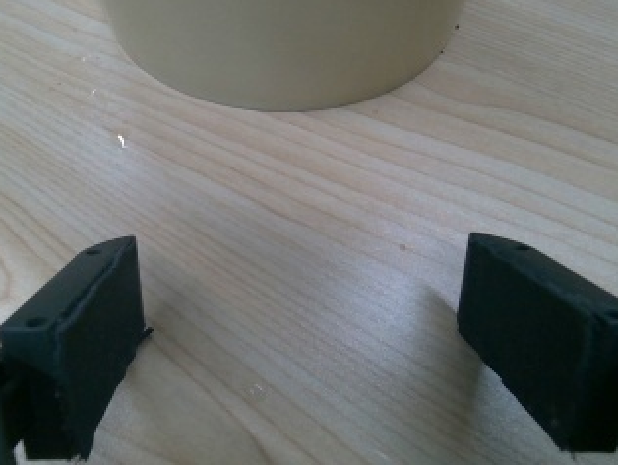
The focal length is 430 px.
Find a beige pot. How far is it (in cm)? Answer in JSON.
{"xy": [282, 42], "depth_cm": 11.4}
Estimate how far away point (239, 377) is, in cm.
9.7
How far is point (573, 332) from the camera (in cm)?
6.1
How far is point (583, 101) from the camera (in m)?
0.14
